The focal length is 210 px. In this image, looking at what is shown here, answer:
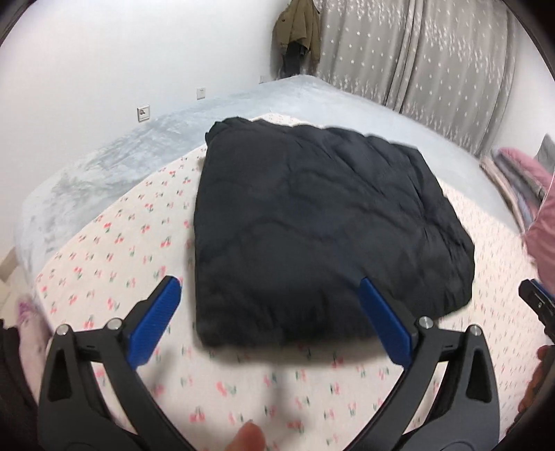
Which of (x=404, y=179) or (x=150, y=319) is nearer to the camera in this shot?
(x=150, y=319)

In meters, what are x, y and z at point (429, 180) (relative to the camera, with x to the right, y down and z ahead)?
(0.224, -0.062, 0.237)

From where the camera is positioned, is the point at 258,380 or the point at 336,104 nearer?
the point at 258,380

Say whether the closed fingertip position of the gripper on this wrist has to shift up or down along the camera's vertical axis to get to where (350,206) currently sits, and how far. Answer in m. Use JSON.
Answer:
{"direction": "up", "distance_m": 0.051}

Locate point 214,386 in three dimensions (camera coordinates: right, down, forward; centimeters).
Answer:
(-5.2, 14.8, 15.0)

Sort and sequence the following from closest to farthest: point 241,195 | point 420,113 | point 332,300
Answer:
point 332,300
point 241,195
point 420,113

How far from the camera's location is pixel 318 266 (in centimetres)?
14.7

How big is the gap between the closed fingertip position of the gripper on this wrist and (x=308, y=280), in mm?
28

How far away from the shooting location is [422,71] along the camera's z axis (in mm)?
1271

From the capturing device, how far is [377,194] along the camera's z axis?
20.0cm

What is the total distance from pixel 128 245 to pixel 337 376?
293 mm

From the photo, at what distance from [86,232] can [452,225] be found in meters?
0.50

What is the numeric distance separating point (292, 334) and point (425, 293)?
11.8 centimetres

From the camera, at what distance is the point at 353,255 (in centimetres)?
15.4

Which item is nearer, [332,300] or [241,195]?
[332,300]

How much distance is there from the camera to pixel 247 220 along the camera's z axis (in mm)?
169

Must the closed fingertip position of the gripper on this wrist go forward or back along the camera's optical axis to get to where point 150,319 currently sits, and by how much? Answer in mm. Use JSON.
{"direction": "back", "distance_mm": 57}

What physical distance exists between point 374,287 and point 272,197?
0.12m

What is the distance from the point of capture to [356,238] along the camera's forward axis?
164mm

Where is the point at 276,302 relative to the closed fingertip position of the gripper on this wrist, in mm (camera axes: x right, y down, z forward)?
(4, 18, 9)

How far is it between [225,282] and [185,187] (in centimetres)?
23.1

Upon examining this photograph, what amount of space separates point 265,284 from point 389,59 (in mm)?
2362

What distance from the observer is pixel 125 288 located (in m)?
0.20

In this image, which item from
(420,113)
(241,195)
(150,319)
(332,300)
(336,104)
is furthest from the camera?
(420,113)

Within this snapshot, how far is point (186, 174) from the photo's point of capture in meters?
0.35

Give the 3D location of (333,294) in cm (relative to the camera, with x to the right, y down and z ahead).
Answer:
(4.3, 4.8, 13.7)

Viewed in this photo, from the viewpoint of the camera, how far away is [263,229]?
0.537 ft
